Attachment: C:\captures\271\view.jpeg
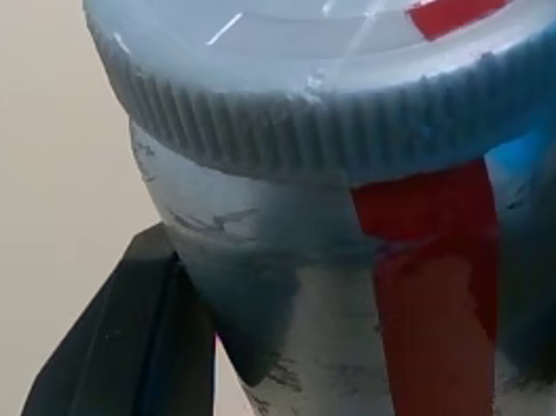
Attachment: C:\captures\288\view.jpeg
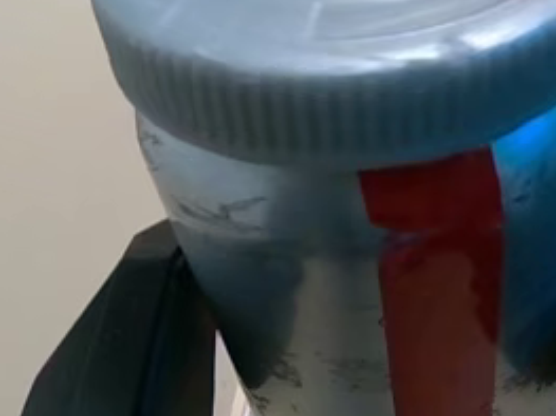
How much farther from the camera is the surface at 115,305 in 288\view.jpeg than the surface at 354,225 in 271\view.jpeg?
2.1 centimeters
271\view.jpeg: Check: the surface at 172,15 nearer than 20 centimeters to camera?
yes
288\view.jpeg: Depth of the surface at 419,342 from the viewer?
9.9 centimeters
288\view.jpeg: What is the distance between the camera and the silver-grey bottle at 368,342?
10.0 centimeters
